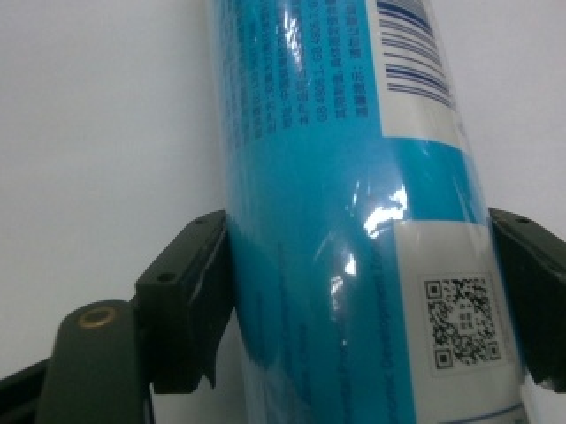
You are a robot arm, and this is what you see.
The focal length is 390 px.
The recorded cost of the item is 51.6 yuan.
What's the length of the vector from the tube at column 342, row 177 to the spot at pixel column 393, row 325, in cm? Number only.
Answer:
3
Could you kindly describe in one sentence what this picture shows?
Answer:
A black gripper is positioned around a shiny blue and white cylindrical package bearing printed text, a barcode and a QR code, against a pale background.
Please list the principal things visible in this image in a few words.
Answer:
Blue cylindrical package, black gripper fingers, pale surface
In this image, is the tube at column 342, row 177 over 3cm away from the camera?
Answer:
Yes
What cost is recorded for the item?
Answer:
The recorded cost of the item is 51.6 yuan.
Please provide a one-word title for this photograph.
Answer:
Packaging
